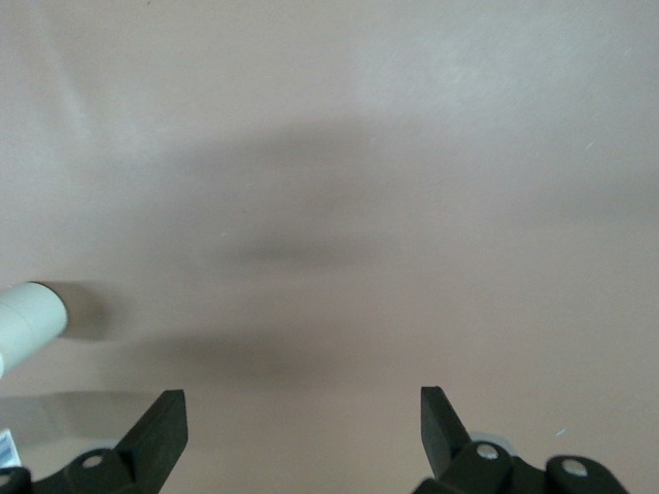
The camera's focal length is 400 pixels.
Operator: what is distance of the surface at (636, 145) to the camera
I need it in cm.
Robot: The surface at (636, 145) sits about 35.5 cm away.
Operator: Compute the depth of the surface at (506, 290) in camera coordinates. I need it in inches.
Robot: Roughly 16.4 in from the viewpoint.
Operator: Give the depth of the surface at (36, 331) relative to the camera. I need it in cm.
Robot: About 44.8 cm from the camera.
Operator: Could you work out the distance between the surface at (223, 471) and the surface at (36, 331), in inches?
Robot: Best guess: 12.2 in.
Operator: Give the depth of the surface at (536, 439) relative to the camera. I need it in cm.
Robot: It's roughly 47.1 cm from the lens.
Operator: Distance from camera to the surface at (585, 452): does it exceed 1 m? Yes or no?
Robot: No.
